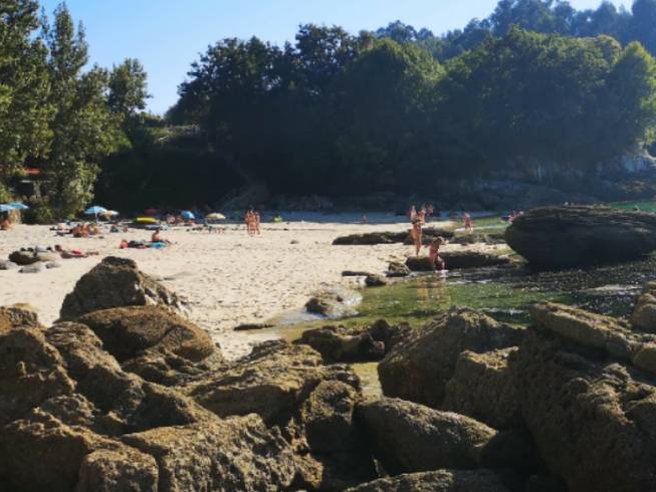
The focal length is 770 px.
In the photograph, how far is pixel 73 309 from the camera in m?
12.2

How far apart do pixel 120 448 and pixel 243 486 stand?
3.00ft

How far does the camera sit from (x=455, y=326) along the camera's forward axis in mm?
9101

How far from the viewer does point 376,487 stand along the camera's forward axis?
18.4 ft

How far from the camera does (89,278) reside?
41.0 feet

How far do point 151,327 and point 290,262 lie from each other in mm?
21516

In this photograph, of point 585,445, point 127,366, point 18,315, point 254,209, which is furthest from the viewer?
point 254,209

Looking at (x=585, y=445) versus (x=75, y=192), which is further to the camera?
(x=75, y=192)

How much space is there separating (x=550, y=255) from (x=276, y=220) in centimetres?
3344

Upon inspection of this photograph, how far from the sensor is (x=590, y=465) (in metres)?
5.41

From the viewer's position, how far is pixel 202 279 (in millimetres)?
24836

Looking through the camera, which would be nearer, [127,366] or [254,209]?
[127,366]

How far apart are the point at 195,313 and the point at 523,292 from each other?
9.92m

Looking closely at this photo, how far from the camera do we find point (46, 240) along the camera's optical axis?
37772 mm

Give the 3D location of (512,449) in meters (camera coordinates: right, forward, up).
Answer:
(1.49, 6.22, -1.64)

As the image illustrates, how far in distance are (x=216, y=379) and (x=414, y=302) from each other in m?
14.5

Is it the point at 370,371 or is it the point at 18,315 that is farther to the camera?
the point at 370,371

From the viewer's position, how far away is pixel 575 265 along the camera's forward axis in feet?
98.3

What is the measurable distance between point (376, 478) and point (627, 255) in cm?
2668

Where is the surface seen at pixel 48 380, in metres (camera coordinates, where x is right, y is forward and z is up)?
(-2.24, 6.14, -1.08)

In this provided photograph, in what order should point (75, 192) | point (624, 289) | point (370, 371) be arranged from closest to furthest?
1. point (370, 371)
2. point (624, 289)
3. point (75, 192)

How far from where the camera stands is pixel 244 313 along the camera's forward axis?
18.9m

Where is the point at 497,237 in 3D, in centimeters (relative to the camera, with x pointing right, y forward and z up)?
(929, 4216, 47)
